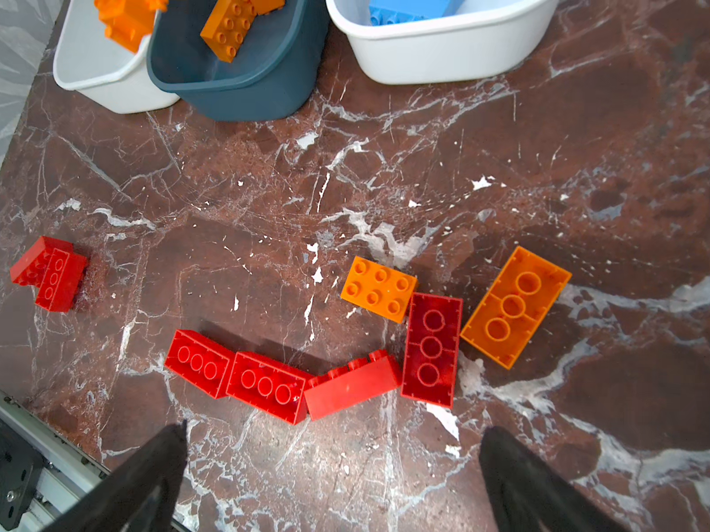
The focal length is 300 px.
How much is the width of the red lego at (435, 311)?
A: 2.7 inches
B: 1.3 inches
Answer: B
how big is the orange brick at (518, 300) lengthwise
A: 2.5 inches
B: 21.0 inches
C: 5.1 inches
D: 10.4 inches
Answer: A
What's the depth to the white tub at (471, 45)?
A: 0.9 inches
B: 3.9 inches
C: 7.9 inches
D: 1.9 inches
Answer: C
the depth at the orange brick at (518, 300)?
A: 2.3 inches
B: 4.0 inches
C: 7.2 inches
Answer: C
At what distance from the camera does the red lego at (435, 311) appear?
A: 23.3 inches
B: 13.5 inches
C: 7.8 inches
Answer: C
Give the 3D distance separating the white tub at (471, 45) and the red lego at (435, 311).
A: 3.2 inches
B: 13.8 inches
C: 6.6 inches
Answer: C
